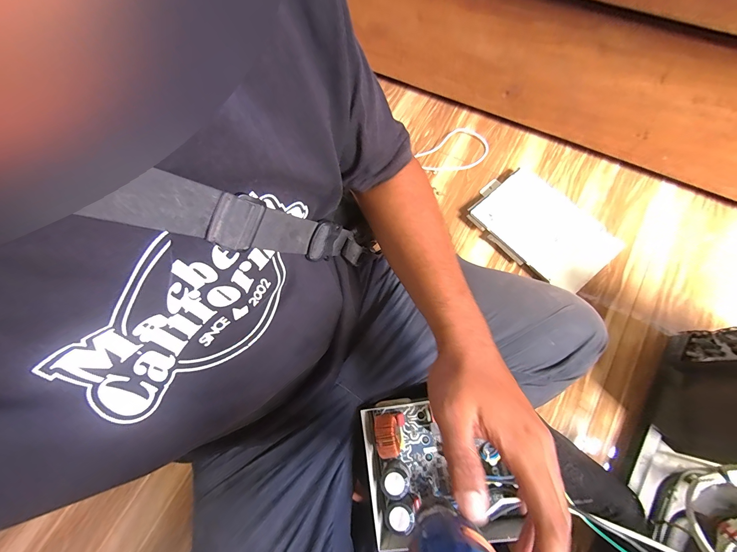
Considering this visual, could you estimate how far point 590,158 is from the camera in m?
0.700

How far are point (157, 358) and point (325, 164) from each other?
207mm

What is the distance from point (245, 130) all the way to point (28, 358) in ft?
0.607

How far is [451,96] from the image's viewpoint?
0.740 metres

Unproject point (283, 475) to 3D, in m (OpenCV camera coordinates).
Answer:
(-0.105, 0.248, 0.390)

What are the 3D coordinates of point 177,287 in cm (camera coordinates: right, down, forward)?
(-14.6, 0.9, 23.9)

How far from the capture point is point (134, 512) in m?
0.572

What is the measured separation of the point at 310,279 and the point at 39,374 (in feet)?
0.707

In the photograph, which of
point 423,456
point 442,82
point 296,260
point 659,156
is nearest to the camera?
point 296,260

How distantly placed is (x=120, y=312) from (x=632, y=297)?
77.7 centimetres

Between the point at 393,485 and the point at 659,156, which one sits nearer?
the point at 393,485

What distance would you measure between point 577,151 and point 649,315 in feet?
1.235

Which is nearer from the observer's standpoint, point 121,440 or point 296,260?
point 121,440

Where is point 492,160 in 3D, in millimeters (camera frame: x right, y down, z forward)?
(285, -265, 722)

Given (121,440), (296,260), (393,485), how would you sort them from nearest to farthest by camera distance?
(121,440)
(296,260)
(393,485)

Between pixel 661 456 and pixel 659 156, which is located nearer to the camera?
pixel 661 456

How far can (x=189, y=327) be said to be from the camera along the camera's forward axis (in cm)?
26.5

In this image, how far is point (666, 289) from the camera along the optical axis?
1.921 ft

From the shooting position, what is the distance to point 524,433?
0.227 metres

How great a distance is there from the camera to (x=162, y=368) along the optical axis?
0.247 meters

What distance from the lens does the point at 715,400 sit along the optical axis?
0.450 meters

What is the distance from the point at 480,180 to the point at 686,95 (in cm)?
33.5

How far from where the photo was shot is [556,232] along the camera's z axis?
2.032 feet
